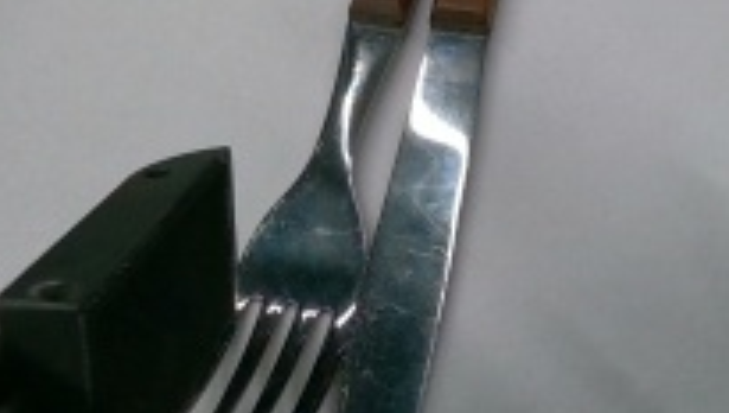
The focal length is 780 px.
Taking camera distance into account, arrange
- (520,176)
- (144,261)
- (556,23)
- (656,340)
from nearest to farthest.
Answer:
(144,261) → (656,340) → (520,176) → (556,23)

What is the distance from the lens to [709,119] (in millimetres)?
150

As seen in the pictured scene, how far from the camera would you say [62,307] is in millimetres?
65

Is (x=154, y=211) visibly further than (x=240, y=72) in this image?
No

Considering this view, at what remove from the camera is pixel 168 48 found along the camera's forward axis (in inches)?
6.96

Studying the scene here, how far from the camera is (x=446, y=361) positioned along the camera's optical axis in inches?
5.21

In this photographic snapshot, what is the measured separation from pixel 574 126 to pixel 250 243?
0.068 metres

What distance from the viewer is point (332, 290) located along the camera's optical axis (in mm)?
139

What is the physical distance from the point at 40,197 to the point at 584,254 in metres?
0.106

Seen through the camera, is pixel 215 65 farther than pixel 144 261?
Yes

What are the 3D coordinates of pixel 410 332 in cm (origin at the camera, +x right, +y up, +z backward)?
(0.8, -2.1, -13.3)

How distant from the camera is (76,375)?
0.218 ft

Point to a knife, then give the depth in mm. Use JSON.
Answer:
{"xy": [439, 151], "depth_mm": 152}

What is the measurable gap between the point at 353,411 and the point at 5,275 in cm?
7.1

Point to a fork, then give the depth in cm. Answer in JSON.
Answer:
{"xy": [343, 151], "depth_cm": 15.3}

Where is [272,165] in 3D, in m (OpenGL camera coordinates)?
(-0.018, 0.008, -0.156)

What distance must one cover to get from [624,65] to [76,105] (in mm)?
118

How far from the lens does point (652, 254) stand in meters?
0.137

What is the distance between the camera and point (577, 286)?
0.445 ft
